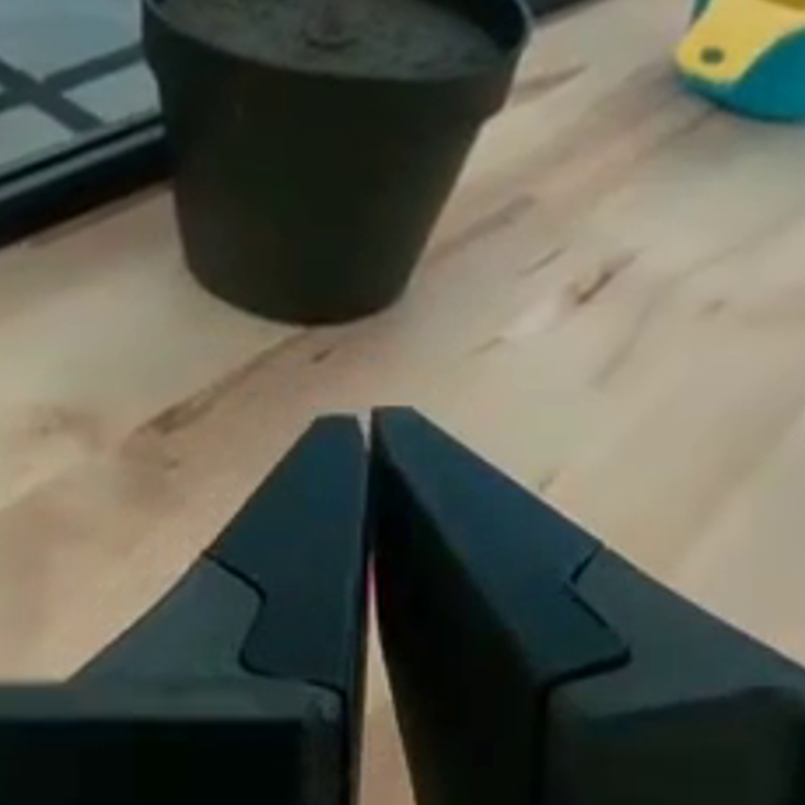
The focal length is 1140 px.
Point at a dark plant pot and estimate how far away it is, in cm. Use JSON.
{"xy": [320, 152], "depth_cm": 32.5}
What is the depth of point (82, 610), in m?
0.273
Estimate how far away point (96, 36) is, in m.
2.481
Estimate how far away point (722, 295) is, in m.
0.416
